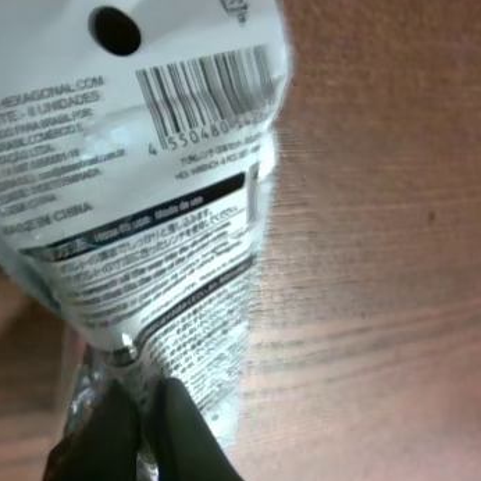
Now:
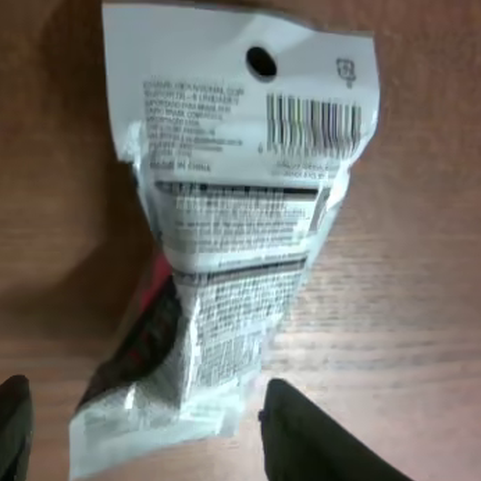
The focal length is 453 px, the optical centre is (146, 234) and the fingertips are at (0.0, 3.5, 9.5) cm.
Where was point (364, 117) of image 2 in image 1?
[273, 57]
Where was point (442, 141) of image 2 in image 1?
[370, 90]
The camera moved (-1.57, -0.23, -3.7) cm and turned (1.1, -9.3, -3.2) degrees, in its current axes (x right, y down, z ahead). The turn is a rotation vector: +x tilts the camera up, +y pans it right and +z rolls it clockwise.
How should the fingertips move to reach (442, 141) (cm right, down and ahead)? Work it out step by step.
In image 1: (370, 90)
Lens distortion: small
Without the rotation = (370, 90) rotated by (-1.1, 9.3, 3.2) degrees = (477, 101)
Parallax in y = 101 − 141 = -40 px
Pixels from centre = 101 − 234 = -133 px
Depth = (focal length × move down − pixels from centre × move ahead) / parallax = (453 × (-0.23) − (-133) × (-3.7)) / (-40) = (-104.19 − 492.1) / (-40) = -596.29 / (-40) = 14.9 cm
Right of the camera ≈ 9.9 cm
Down from the camera ≈ -3.1 cm
Offset = (right, down, depth) − fingertips = (9.9, -3.1, 14.9) − (0.0, 3.5, 9.5) = (9.9, -6.6, 5.4) cm
Would closing now pinch that exact spot? no
